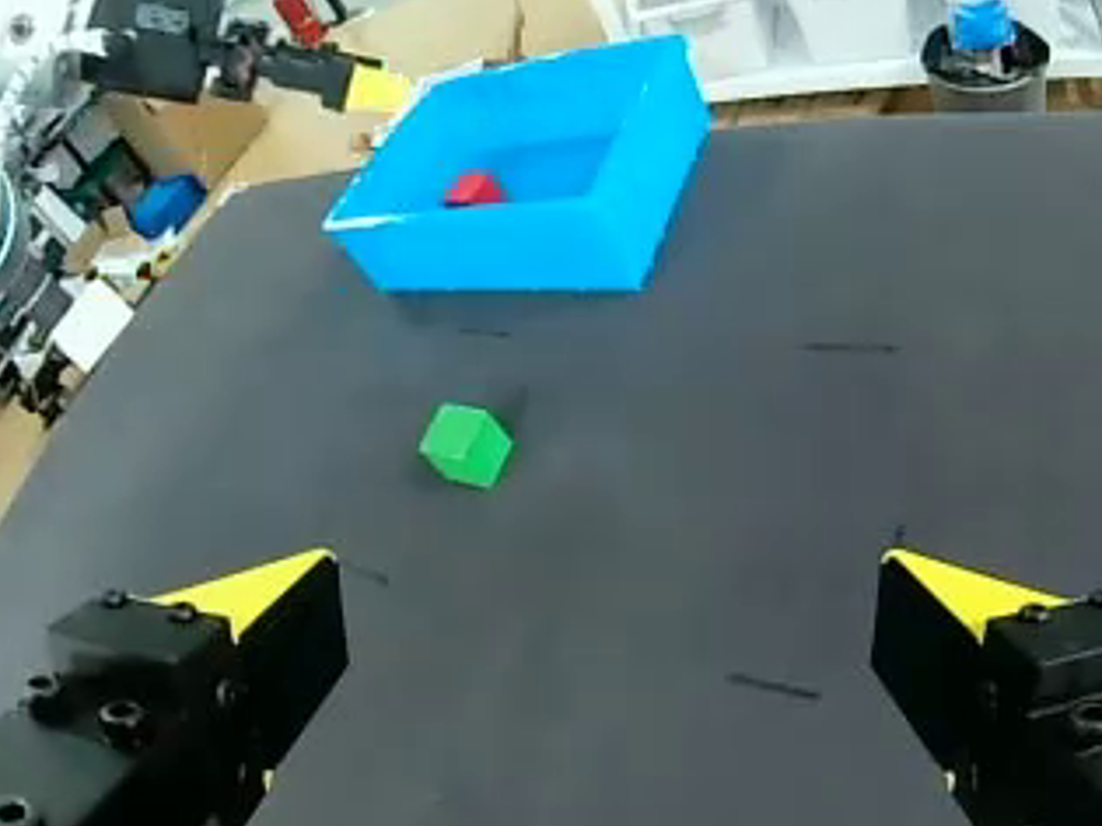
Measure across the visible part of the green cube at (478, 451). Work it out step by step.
Real span ≈ 4.3 cm
Edges: (431, 427), (506, 465)
Apparent span = √((506 − 431)² + (465 − 427)²) = 84 px
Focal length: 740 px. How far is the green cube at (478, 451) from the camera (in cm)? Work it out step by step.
Distance = focal length × real span / apparent span = 740 × 4.3 / 84 = 37.9 cm
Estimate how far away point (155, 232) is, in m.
2.949
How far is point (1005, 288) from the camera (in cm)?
32.5
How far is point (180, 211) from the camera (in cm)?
300.3
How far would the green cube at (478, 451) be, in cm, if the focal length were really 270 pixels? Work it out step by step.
Distance = focal length × real span / apparent span = 270 × 4.3 / 84 = 13.8 cm
